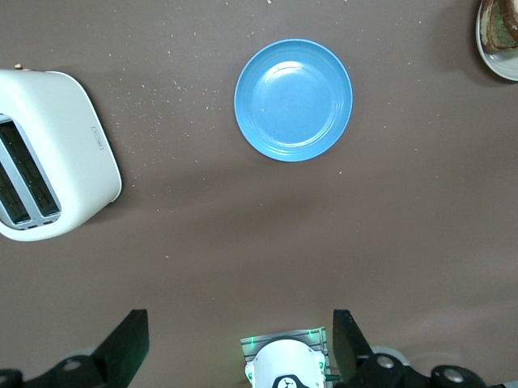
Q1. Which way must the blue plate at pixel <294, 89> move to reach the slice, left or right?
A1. right

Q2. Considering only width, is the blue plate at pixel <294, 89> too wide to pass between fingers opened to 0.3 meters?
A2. nope

